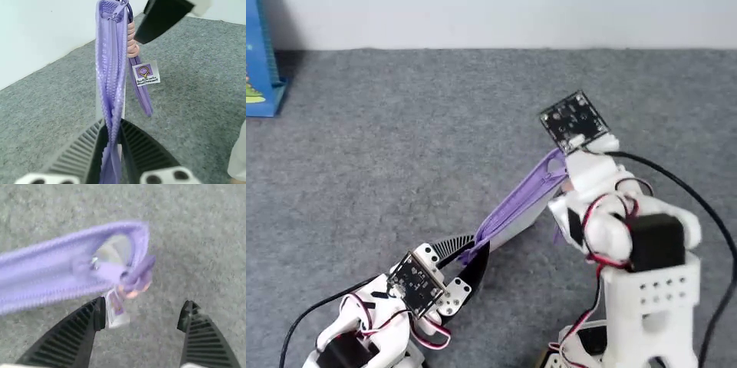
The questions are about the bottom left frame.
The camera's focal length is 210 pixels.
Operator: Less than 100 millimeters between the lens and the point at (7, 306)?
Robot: no
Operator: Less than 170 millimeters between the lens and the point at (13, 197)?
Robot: no
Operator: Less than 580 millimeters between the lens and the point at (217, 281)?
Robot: yes
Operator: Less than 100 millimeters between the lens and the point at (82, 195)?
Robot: no
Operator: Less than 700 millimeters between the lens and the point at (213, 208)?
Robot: yes
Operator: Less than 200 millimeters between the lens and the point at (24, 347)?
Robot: no
